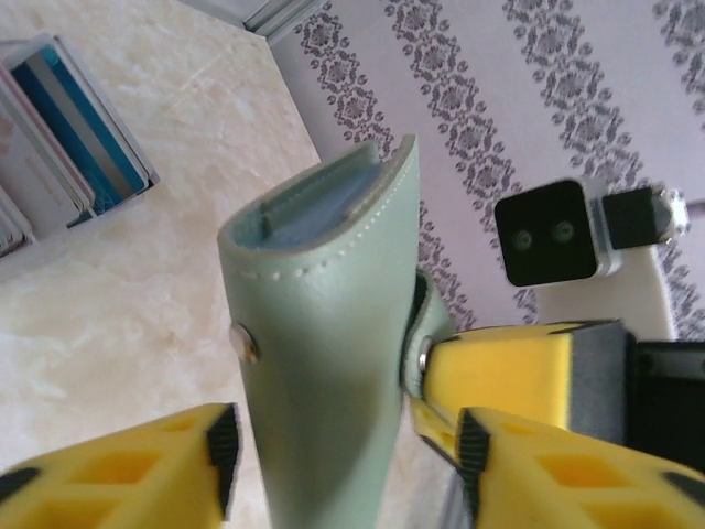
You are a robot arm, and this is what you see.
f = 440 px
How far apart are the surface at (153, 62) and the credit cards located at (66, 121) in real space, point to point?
22.2cm.
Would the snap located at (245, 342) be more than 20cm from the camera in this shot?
No.
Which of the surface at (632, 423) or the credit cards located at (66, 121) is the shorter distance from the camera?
The surface at (632, 423).
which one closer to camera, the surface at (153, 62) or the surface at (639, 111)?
The surface at (153, 62).
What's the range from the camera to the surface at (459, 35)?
57.8cm.
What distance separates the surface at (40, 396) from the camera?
23.4cm.
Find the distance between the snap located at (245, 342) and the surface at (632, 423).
13.6cm.
